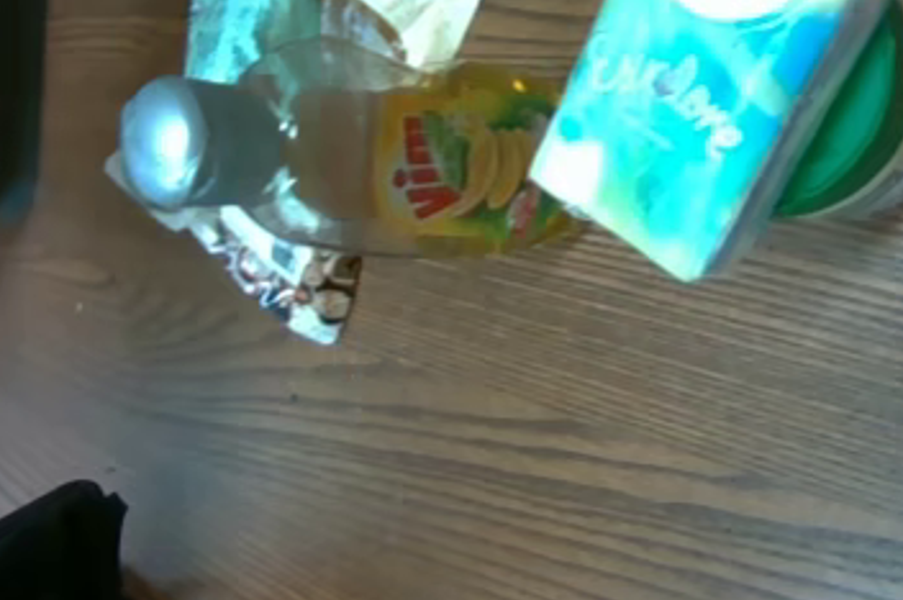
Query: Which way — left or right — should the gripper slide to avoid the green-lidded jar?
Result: left
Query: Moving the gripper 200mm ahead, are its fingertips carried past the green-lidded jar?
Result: yep
